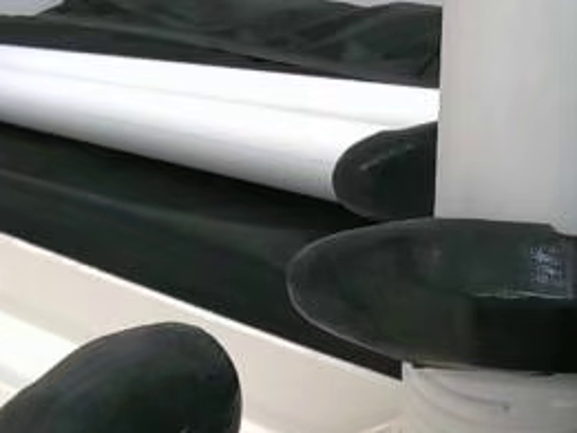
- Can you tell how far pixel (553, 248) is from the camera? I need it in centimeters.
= 15.4
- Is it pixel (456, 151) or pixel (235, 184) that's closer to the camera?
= pixel (456, 151)
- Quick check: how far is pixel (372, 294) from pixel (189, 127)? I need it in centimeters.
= 24.3
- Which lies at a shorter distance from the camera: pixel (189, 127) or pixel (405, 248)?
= pixel (405, 248)
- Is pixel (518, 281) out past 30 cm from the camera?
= No
